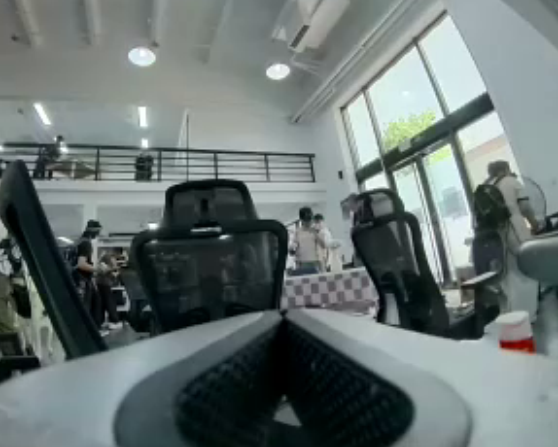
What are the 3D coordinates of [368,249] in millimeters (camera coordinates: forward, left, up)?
(1504, -459, -143)

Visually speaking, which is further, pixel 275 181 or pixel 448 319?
pixel 275 181

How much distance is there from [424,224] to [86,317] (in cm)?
526.1

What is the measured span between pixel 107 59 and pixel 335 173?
553.9cm

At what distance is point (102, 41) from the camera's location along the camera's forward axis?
4902 mm

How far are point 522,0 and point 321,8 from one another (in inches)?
142.13

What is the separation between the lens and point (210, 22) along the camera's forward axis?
4.840 metres

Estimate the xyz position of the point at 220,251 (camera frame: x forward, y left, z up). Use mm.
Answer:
(907, 179, -89)

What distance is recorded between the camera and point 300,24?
4063 mm

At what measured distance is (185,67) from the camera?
18.630ft

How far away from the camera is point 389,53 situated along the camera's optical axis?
4.570 m

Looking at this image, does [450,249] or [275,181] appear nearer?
[450,249]

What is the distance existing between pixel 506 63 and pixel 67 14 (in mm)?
7465

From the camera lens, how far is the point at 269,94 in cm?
651.6

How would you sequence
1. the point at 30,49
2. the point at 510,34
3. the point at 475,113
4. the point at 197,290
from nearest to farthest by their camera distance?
the point at 197,290 → the point at 510,34 → the point at 475,113 → the point at 30,49

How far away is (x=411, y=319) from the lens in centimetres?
127.3

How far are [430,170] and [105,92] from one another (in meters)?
6.408

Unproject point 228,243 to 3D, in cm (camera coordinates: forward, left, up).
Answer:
(91.0, 15.5, -6.5)

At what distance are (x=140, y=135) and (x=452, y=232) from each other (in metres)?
6.113

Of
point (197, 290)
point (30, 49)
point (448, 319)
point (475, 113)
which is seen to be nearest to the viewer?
point (197, 290)

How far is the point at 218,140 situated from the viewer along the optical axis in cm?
610.8

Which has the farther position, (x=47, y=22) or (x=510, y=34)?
(x=47, y=22)

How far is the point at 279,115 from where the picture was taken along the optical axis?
6.684 meters
